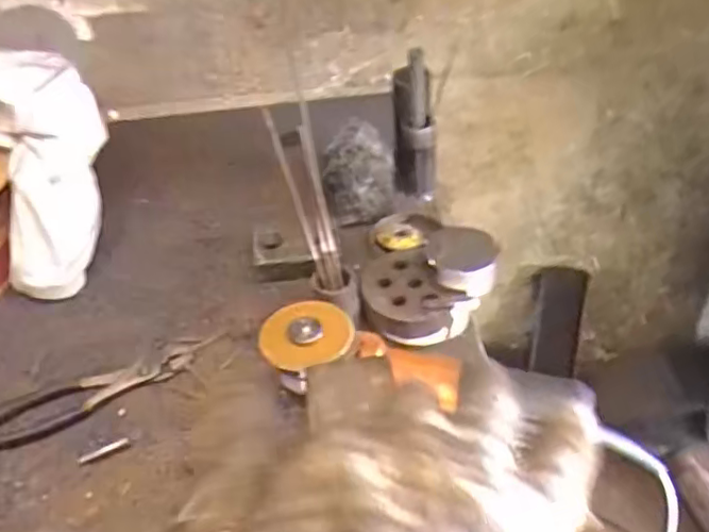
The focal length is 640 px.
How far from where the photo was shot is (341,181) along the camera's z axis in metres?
0.745

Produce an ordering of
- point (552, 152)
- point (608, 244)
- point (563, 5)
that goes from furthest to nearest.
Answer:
point (608, 244) > point (552, 152) > point (563, 5)

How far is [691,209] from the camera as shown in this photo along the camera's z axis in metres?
1.205

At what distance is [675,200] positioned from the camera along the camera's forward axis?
47.11 inches

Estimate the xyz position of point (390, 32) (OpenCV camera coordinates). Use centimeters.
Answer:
(5.4, -34.7, 94.6)

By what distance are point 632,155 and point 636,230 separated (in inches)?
7.17

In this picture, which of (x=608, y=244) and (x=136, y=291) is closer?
(x=136, y=291)

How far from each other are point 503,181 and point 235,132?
522 millimetres

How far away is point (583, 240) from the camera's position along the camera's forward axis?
1.265 m

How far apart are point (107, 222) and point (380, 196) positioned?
0.345 metres

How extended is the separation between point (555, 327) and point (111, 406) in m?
0.948

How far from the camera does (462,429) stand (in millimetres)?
229

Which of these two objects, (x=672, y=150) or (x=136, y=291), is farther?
(x=672, y=150)

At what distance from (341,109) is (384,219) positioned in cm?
32.5

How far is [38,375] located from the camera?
0.637 metres

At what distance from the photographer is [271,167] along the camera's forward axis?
33.35 inches

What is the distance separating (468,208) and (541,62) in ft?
0.908

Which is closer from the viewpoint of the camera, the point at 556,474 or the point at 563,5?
the point at 556,474

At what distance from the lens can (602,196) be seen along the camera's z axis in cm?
119.2

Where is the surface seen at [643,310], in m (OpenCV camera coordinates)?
(0.625, 0.095, 1.370)

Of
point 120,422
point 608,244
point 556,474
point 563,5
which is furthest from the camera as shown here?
point 608,244

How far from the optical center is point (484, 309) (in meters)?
1.337

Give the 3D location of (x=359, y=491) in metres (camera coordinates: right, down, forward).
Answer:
(0.002, 0.066, 0.187)
